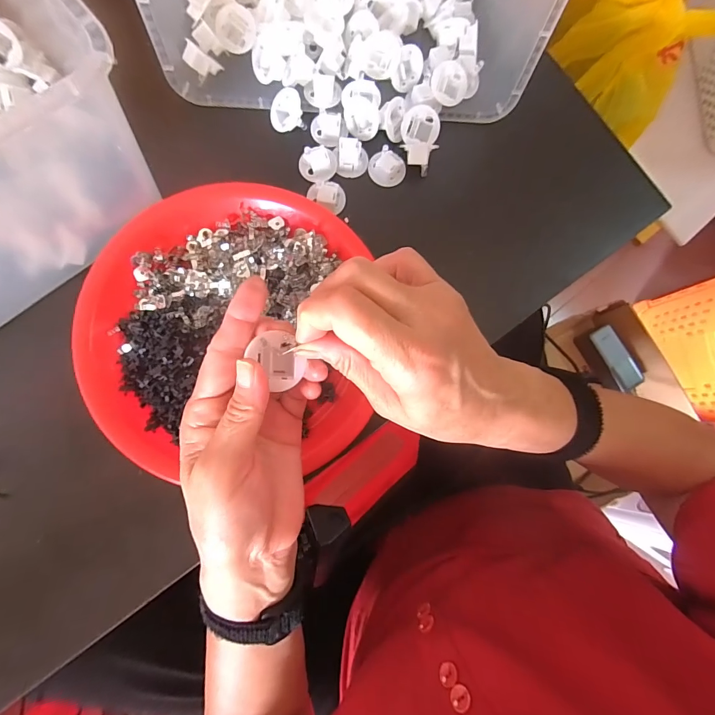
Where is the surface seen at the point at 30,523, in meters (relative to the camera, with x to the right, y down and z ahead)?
(-0.248, 0.126, 0.280)

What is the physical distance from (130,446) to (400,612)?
9.52 inches

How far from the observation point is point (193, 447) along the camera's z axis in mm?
196

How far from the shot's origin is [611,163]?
1.265ft

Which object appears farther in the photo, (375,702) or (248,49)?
(248,49)

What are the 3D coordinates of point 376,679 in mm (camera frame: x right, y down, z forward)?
(14, 224, 256)

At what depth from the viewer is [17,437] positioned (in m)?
0.29

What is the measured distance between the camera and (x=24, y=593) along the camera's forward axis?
0.895ft

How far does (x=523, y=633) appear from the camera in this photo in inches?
9.02

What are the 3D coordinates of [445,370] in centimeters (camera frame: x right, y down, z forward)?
(4.0, 0.6, 16.7)

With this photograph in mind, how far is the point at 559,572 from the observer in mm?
259

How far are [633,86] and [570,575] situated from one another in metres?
0.67

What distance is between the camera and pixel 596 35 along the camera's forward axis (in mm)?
544

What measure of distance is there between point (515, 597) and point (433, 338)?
0.688 ft

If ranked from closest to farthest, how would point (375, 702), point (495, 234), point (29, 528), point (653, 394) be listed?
point (375, 702) → point (29, 528) → point (495, 234) → point (653, 394)

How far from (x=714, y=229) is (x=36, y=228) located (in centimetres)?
182.3

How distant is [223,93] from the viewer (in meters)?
0.33

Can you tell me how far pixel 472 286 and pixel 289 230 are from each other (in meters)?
0.31

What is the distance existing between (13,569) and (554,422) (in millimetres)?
393

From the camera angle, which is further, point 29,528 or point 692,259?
point 692,259

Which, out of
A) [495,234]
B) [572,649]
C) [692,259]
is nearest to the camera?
[572,649]

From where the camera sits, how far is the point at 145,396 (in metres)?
0.28
